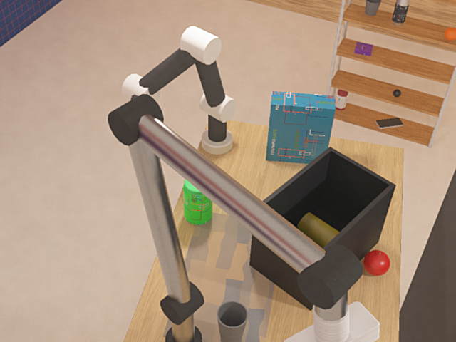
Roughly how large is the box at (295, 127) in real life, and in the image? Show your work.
True size ~ 17.8 cm
Edges: (269, 125), (330, 130)
Size in the image = sqrt((330 - 269)**2 + (130 - 125)**2) = 61 px
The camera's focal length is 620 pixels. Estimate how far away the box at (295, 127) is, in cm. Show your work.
Depth = focal length * true size / size in the image = 620 * 17.8 / 61 = 180.9 cm
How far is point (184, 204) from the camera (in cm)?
167.2
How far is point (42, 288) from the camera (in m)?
2.66
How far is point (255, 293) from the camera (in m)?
1.55
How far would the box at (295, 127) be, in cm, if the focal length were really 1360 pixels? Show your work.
Depth = focal length * true size / size in the image = 1360 * 17.8 / 61 = 396.9 cm
